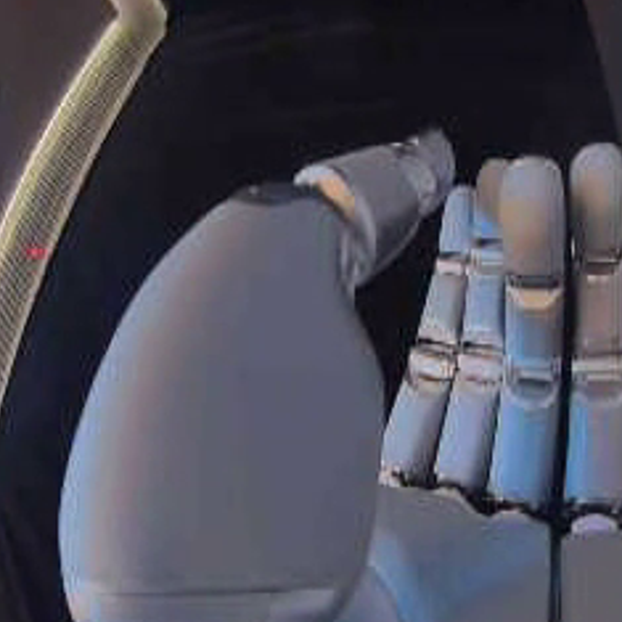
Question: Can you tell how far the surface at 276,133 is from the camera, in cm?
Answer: Approximately 95.7 cm.

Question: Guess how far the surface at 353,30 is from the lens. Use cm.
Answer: Approximately 97.5 cm.

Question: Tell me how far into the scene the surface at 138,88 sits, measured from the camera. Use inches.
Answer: Approximately 54.5 in.

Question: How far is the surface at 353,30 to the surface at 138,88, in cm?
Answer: Approximately 99.7 cm.

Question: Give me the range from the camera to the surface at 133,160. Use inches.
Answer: Approximately 47.8 in.

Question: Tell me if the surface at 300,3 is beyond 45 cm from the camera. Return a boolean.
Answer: True

